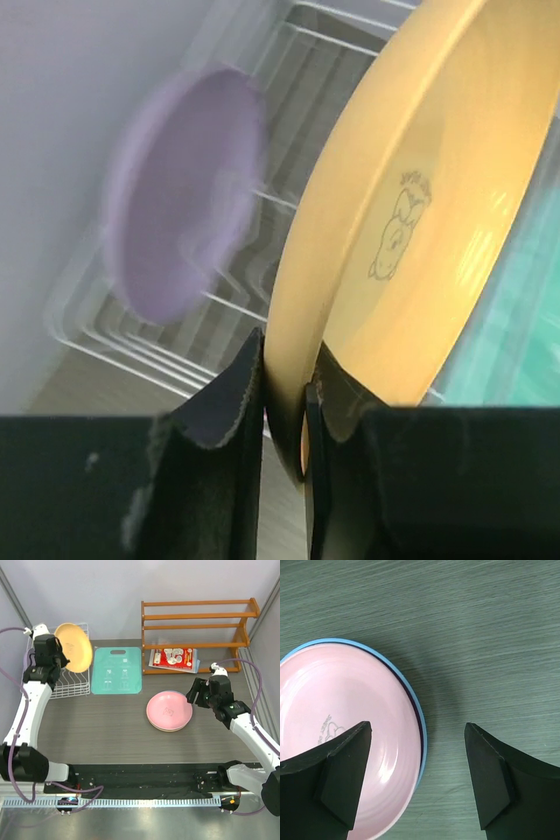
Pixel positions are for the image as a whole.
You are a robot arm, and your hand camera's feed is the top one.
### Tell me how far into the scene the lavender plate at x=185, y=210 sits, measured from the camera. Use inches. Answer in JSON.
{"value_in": 14.2}

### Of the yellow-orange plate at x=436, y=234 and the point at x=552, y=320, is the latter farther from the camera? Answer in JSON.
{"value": true}

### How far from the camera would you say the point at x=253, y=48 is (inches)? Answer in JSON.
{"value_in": 18.8}

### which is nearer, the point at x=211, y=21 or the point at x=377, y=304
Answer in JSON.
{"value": "point at x=377, y=304"}

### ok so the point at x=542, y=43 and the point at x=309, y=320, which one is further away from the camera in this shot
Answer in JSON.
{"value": "point at x=542, y=43"}

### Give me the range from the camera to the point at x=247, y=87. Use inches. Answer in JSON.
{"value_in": 13.5}

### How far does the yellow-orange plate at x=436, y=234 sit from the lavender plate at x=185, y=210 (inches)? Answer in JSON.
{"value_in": 8.2}

